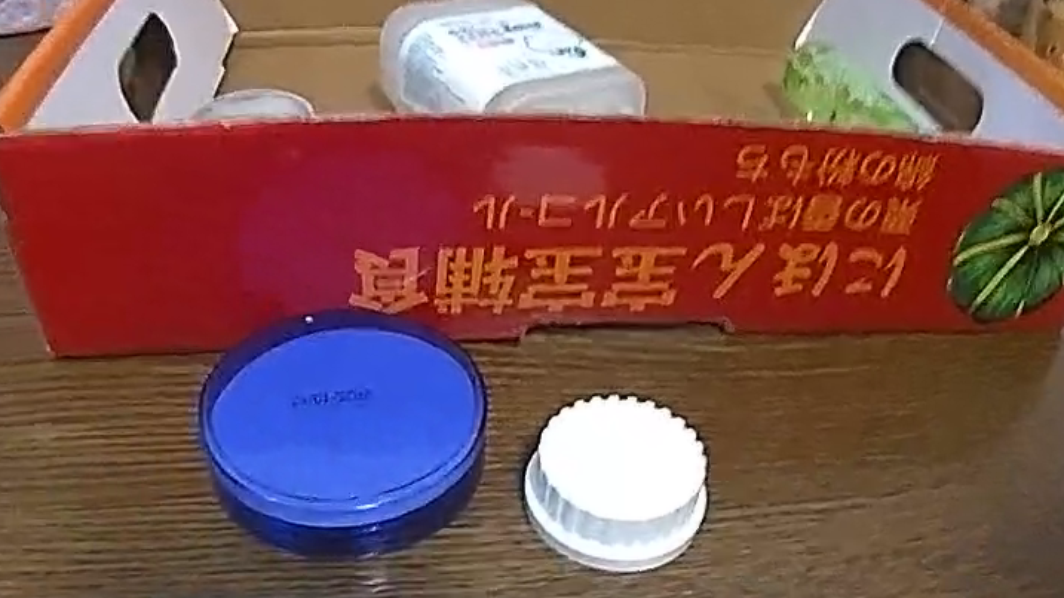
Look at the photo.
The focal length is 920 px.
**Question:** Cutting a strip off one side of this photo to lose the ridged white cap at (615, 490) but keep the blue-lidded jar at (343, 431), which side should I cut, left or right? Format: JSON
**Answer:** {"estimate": "right"}

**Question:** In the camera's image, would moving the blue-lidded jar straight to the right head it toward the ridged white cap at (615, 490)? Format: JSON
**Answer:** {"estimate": "yes"}

